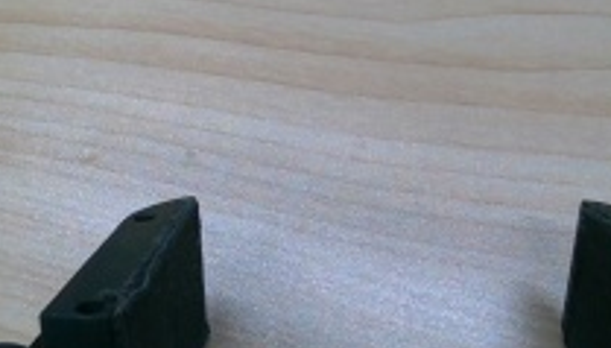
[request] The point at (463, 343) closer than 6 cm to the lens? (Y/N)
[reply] N
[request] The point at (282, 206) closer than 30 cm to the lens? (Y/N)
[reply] Y
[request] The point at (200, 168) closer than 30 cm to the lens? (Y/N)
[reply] Y
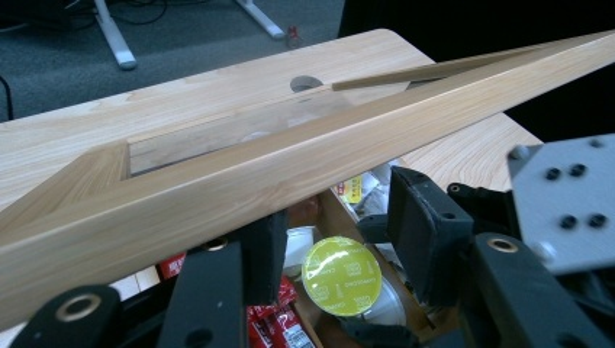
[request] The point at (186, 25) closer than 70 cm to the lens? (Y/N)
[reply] N
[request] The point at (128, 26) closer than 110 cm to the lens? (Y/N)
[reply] N
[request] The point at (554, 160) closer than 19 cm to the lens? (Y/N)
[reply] Y
